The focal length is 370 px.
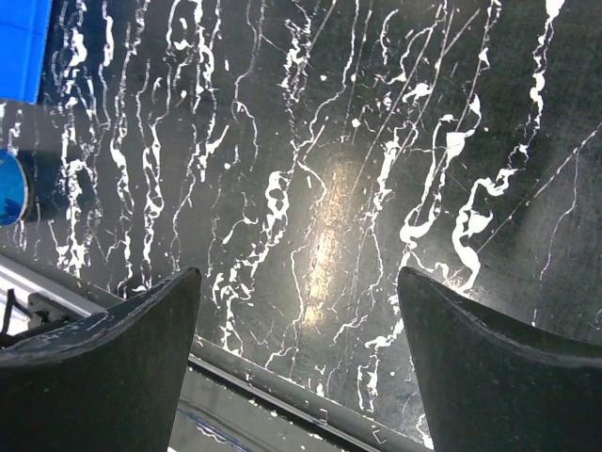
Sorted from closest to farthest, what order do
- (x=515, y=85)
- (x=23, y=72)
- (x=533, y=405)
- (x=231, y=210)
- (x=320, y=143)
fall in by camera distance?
(x=533, y=405) < (x=515, y=85) < (x=320, y=143) < (x=231, y=210) < (x=23, y=72)

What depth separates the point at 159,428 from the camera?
0.107 m

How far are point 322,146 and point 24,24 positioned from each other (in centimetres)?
39.5

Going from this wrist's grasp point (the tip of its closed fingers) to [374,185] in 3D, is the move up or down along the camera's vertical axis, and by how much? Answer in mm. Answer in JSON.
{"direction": "up", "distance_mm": 56}

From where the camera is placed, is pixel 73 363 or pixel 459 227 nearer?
pixel 73 363

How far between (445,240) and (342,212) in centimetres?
8.7

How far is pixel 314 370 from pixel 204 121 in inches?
10.58

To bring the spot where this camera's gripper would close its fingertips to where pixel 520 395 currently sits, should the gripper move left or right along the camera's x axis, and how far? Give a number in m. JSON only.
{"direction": "right", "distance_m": 0.041}

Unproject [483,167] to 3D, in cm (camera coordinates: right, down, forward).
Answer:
(13.1, -4.6, 26.9)

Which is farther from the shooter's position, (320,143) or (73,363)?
(320,143)

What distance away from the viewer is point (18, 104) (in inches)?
19.63

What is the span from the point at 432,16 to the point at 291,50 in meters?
0.118

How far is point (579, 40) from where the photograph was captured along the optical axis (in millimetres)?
235

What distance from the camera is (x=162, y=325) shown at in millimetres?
108

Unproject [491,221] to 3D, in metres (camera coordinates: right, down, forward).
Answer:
(0.139, -0.006, 0.272)

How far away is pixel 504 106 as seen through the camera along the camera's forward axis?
25.8 cm

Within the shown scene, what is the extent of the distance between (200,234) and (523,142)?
30.4 centimetres

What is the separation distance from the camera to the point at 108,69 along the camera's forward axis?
41.7 centimetres

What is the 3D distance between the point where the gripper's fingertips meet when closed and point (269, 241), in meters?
0.210

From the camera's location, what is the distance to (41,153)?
492mm

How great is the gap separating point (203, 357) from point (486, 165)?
0.364 meters

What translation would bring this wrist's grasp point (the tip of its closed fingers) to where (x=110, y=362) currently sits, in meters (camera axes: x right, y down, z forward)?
(-0.041, 0.009, -0.070)

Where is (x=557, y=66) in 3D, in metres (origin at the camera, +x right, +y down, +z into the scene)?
(0.168, -0.109, 0.242)

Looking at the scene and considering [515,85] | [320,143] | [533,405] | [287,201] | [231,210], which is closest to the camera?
[533,405]

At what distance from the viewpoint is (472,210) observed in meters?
0.276

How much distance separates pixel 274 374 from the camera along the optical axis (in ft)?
1.263

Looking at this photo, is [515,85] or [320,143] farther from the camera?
[320,143]
